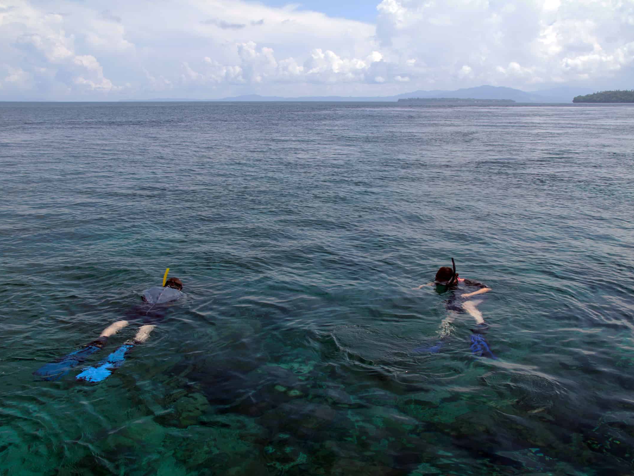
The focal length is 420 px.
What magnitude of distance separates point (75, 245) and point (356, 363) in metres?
15.6

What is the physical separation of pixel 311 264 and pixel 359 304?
13.9 feet

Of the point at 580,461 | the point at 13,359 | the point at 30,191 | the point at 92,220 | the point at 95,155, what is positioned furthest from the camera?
the point at 95,155

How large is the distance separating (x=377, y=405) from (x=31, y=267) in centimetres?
1559

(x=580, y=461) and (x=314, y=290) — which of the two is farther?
(x=314, y=290)

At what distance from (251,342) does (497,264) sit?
1133 centimetres

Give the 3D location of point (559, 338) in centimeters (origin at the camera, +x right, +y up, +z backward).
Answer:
(732, -301, -1256)

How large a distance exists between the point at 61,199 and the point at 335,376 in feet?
83.5

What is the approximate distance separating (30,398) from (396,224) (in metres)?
18.2

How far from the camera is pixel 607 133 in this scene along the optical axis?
68.8 meters

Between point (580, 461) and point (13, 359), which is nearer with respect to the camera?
point (580, 461)

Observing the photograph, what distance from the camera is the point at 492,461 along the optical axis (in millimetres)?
8104

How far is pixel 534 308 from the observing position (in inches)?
567

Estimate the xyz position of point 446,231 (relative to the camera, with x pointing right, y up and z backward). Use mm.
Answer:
(6911, 325, -22380)

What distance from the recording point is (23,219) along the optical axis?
24.0m

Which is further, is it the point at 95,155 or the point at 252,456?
the point at 95,155

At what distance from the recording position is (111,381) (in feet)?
34.9

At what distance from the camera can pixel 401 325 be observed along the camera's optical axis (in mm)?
13388

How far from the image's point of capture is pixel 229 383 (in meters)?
10.5

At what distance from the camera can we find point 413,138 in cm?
6661

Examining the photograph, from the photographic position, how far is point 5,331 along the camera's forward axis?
42.4 ft

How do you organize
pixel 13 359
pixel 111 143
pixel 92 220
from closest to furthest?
pixel 13 359 → pixel 92 220 → pixel 111 143

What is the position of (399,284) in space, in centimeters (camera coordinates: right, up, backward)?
(323, -182, -1637)
